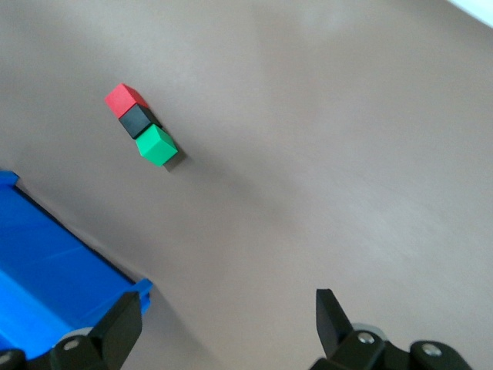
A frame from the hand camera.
Project the fingertip-to-blue bin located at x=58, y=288 vector onto the approach axis: how long is it? Tell me briefly.

The blue bin is 0.158 meters ahead.

The green cube — how much sideways and how much up or down to line up? Reply in plain English.

0.103 meters to the left and 0.084 meters up to line up with the green cube.

State the lateral offset of the blue bin with respect to the gripper tips. Tell me briefly.

Probably 0.198 meters to the left.

Would moving the gripper 0.5 meters in its pointing direction leave it still before the green cube?

no

